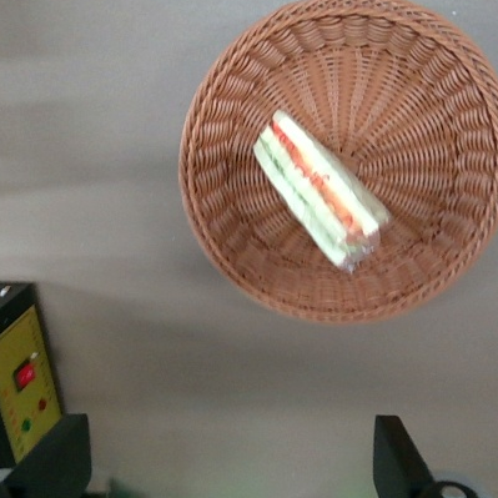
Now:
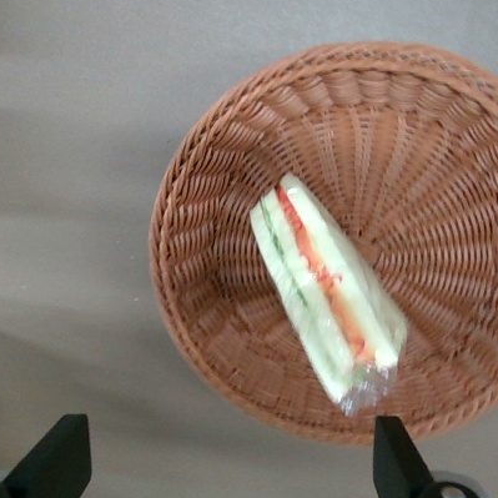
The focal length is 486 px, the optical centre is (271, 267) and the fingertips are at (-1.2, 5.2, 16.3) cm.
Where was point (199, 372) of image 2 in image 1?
[232, 281]
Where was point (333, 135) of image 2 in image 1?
[307, 75]
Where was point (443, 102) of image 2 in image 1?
[386, 33]
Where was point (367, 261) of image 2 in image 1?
[350, 170]
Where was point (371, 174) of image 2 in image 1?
[341, 100]
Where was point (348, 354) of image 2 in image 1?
[341, 228]
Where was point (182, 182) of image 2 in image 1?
[198, 130]
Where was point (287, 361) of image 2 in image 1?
[301, 268]
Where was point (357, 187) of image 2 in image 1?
[332, 113]
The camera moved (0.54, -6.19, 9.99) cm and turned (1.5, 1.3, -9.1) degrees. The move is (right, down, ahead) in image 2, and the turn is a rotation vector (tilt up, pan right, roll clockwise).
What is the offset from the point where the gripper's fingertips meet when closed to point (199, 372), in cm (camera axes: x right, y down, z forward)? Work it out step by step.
In image 1: (232, 281)
Lens distortion: small
Without the rotation = (232, 281) rotated by (-1.5, -1.3, 9.1) degrees = (218, 286)
Shift in y = 286 - 372 = -86 px
Pixels from centre = 286 - 267 = 19 px
Depth = (focal length * move down - pixels from centre * move ahead) / shift = (486 * (-6.19) - 19 * 9.99) / (-86) = (-3008.34 - 189.81) / (-86) = -3198.15 / (-86) = 37.2 cm
Right of the camera = (x - centre x) * depth / focal length = (199 - 271) * 37.2 / 486 = -5.5 cm
Down from the camera = (y - centre y) * depth / focal length = (372 - 267) * 37.2 / 486 = 8.0 cm
Offset = (right, down, depth) - fingertips = (-5.5, 8.0, 37.2) - (-1.2, 5.2, 16.3) = (-4.3, 2.8, 20.9) cm
Is that point where the fingertips would close? no
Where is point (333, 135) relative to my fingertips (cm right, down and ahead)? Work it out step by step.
In image 1: (307, 75)
Lens distortion: small
Without the rotation = (307, 75) rotated by (-1.5, -1.3, 9.1) degrees = (324, 97)
Shift in y = 97 - 135 = -38 px
Pixels from centre = 97 - 267 = -170 px
Depth = (focal length * move down - pixels from centre * move ahead) / shift = (486 * (-6.19) - (-170) * 9.99) / (-38) = (-3008.34 - (-1698.3)) / (-38) = -1310.04 / (-38) = 34.5 cm
Right of the camera = (x - centre x) * depth / focal length = (333 - 271) * 34.5 / 486 = 4.4 cm
Down from the camera = (y - centre y) * depth / focal length = (135 - 267) * 34.5 / 486 = -9.4 cm
Offset = (right, down, depth) - fingertips = (4.4, -9.4, 34.5) - (-1.2, 5.2, 16.3) = (5.6, -14.6, 18.2) cm
Is that point where the fingertips would close? no
